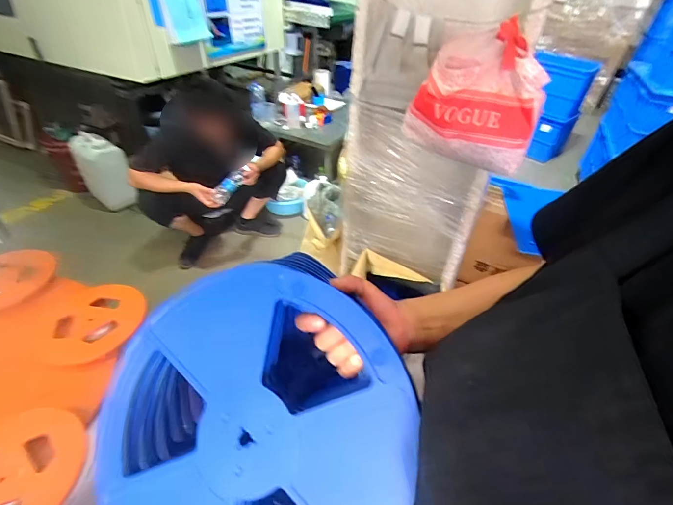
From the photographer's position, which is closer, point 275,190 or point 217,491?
point 217,491

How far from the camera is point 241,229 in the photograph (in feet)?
7.04

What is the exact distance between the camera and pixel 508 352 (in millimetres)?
233

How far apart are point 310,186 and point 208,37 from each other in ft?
3.48

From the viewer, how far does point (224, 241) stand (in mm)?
2064

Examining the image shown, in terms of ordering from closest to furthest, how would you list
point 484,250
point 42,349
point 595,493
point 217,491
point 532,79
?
point 595,493
point 217,491
point 532,79
point 42,349
point 484,250

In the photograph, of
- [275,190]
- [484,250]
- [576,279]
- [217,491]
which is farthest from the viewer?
[275,190]

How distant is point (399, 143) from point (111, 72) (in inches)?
68.86

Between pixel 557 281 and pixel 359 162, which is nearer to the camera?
pixel 557 281

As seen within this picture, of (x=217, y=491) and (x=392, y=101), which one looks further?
(x=392, y=101)

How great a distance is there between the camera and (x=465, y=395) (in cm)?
24.1

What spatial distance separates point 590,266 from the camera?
0.21 m

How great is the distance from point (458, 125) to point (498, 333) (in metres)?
0.66

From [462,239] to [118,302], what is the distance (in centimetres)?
109.0

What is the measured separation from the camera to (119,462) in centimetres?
34.3

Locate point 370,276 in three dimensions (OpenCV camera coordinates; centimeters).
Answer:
(12.6, 8.8, 126.6)

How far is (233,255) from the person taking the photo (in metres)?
2.03

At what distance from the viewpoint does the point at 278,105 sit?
243.2 cm

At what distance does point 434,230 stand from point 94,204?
2.39 m

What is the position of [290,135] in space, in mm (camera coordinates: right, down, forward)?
(-317, -811, 2351)

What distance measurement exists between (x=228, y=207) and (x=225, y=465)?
1.88 m

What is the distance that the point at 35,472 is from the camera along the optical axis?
685 millimetres

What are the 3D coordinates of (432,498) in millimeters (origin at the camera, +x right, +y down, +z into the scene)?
(62, 158, 218)
